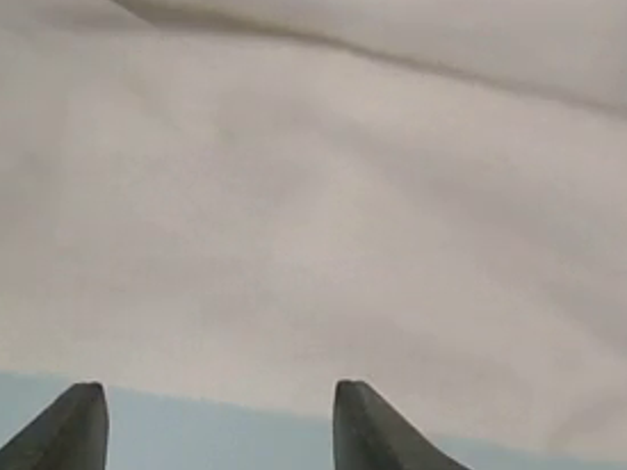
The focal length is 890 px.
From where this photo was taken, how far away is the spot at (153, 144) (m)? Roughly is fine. Roughly 0.25m
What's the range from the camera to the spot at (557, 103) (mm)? Roughly 270mm
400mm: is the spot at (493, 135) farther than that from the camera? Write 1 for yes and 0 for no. 0
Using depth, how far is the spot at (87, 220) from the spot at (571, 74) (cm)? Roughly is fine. Roughly 15cm
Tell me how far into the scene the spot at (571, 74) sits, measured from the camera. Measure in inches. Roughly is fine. Roughly 11in
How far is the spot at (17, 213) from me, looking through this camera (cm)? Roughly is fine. Roughly 24cm
